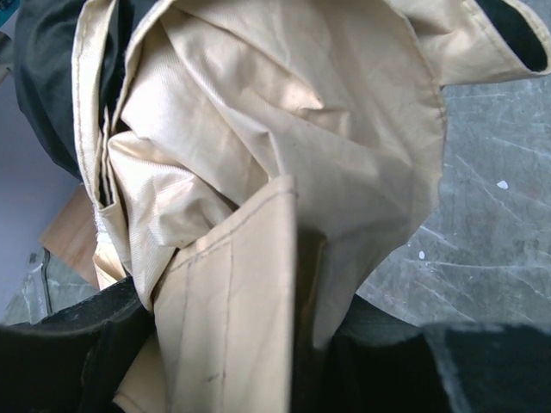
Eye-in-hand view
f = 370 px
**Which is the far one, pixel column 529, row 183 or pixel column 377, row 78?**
Pixel column 529, row 183

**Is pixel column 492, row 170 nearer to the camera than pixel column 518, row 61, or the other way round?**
Pixel column 518, row 61

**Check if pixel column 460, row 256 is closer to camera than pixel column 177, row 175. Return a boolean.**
False

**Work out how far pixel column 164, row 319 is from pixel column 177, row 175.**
3.0 centimeters

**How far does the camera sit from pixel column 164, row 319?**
7.7 centimeters

